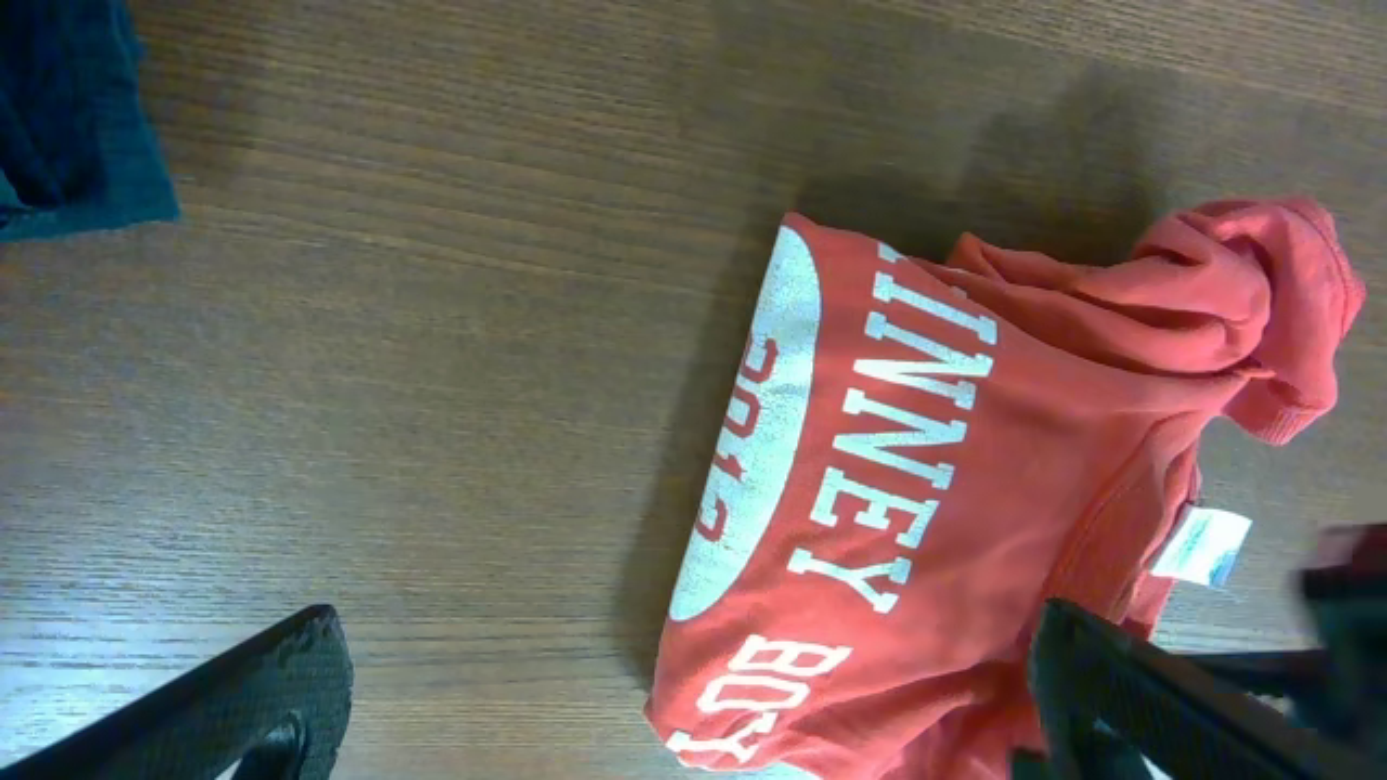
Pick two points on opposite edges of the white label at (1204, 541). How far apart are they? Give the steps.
Actual span ≈ 3.4 cm
Endpoints: (1187, 581), (1218, 509)
Span in the image = √((1218 − 1187)² + (581 − 509)²) = 78 px
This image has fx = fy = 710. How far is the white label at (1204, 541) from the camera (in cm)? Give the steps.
Depth = focal length × actual span / span in the image = 710 × 3.4 / 78 = 30.9 cm
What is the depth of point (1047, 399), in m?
0.236
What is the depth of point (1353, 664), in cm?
16.6
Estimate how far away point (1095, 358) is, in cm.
24.1
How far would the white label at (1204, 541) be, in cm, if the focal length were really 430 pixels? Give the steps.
Depth = focal length × actual span / span in the image = 430 × 3.4 / 78 = 18.7 cm
